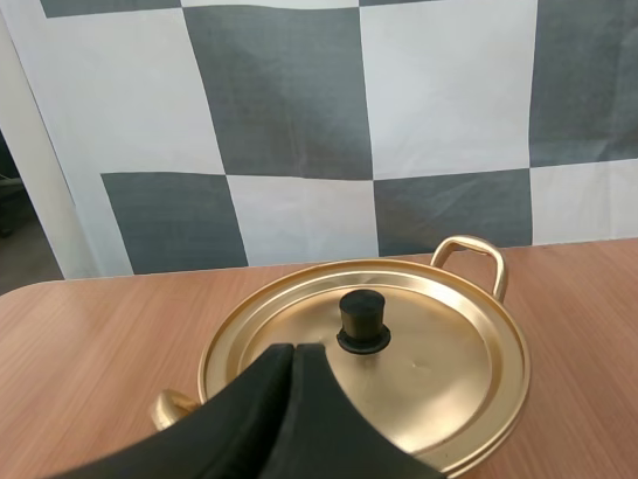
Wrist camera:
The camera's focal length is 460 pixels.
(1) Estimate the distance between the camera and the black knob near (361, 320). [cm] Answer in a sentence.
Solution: The black knob near (361, 320) has a depth from the camera of 22.9 cm.
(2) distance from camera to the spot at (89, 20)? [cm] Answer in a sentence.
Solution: The camera's distance to the spot at (89, 20) comes out to 44.2 cm.
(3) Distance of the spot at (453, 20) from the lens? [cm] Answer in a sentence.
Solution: In this image, the depth of the spot at (453, 20) is roughly 40.2 cm.
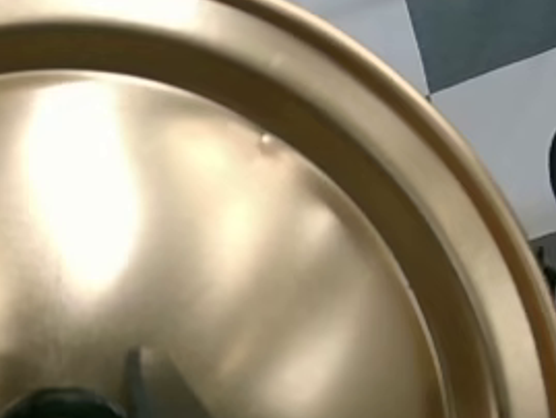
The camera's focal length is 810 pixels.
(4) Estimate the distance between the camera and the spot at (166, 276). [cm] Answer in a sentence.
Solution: The spot at (166, 276) has a depth from the camera of 14.5 cm.
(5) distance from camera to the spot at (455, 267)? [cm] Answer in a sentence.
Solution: The camera's distance to the spot at (455, 267) comes out to 14.6 cm.
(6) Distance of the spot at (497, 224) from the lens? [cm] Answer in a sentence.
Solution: In this image, the depth of the spot at (497, 224) is roughly 14.6 cm.
